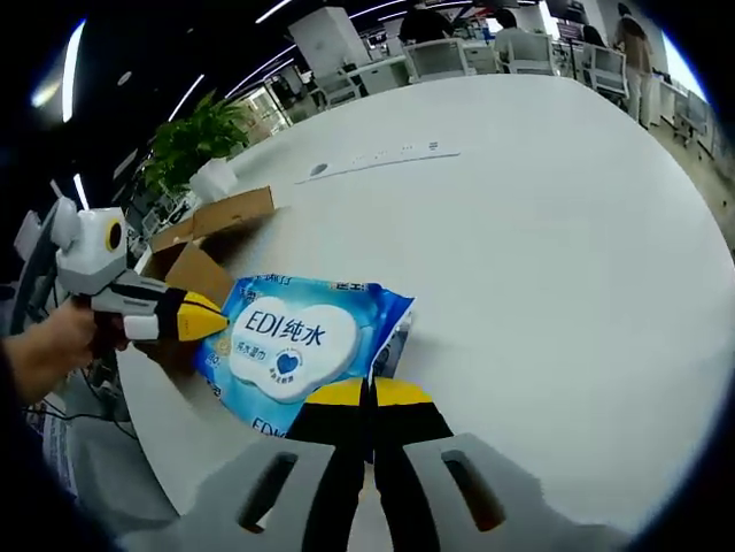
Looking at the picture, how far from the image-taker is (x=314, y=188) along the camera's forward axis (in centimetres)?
37.7

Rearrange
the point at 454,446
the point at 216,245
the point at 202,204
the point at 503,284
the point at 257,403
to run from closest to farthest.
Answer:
the point at 454,446
the point at 257,403
the point at 503,284
the point at 216,245
the point at 202,204

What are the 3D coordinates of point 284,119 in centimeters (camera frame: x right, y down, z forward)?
(-194.8, -350.5, 451.6)

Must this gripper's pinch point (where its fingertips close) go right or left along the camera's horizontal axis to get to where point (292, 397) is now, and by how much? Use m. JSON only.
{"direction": "left", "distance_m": 0.055}

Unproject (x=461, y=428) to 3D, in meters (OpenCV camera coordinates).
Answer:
(0.056, 0.095, 0.116)

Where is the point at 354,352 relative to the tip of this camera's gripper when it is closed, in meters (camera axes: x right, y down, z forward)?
(-0.020, -0.010, 0.002)

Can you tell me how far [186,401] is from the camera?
210mm

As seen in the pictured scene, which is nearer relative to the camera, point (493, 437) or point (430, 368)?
point (493, 437)

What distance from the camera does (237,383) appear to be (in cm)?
14.1

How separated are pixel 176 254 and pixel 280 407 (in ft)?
1.119

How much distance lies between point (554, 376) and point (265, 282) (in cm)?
23.0

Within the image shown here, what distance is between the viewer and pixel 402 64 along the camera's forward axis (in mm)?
2317

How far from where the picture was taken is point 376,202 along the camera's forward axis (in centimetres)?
28.0

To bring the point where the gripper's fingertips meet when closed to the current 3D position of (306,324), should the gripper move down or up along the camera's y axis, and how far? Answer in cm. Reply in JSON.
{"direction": "up", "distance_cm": 2.1}

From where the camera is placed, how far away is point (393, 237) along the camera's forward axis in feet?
0.769

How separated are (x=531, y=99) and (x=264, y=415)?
2.131ft

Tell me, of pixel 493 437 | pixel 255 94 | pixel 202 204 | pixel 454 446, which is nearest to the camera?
pixel 454 446

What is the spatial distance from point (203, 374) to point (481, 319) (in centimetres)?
22.5

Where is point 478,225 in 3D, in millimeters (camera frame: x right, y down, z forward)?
(99, -41, 201)

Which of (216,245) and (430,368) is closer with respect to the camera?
(430,368)

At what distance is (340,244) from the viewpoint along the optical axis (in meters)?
0.259

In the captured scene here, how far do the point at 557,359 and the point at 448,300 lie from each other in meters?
0.093

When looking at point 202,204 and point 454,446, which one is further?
point 202,204

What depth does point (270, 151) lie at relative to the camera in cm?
74.7

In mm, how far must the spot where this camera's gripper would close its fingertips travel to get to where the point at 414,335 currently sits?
46

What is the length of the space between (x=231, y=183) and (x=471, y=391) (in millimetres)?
813

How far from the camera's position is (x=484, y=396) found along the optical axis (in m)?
0.123
